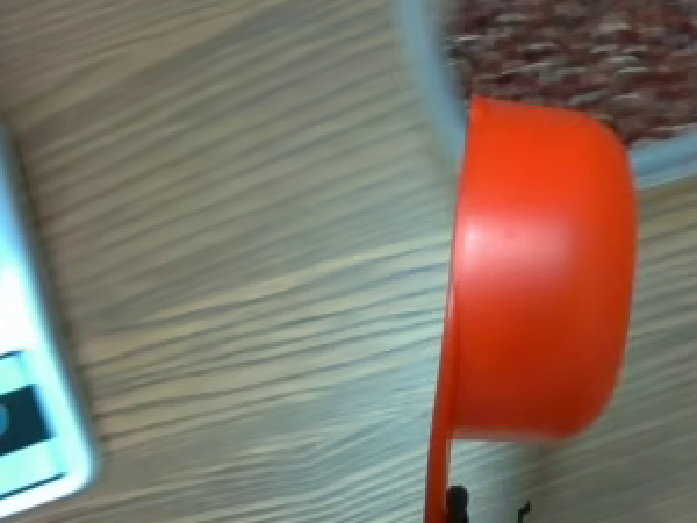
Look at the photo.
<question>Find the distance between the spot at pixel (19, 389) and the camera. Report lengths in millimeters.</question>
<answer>325</answer>
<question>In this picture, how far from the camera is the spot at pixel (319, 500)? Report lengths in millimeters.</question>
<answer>313</answer>
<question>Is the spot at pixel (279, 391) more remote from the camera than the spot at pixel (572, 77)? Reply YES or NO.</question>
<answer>YES.</answer>
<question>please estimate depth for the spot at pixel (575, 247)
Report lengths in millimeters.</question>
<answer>110</answer>
